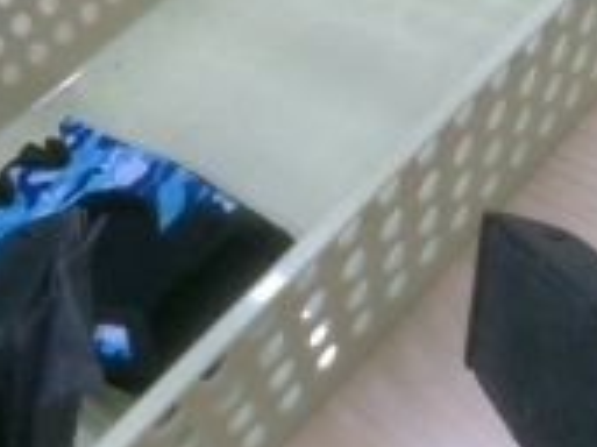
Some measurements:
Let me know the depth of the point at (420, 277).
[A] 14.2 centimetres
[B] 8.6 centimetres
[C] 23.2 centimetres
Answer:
C
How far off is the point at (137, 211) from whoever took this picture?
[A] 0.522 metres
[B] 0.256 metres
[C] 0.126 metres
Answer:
B
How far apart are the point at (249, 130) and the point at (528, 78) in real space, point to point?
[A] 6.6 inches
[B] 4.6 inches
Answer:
B
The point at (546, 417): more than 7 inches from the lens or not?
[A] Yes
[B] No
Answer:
B
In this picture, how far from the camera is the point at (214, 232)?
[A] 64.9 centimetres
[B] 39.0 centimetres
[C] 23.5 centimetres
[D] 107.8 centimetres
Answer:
C
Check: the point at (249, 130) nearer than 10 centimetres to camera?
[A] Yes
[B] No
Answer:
B
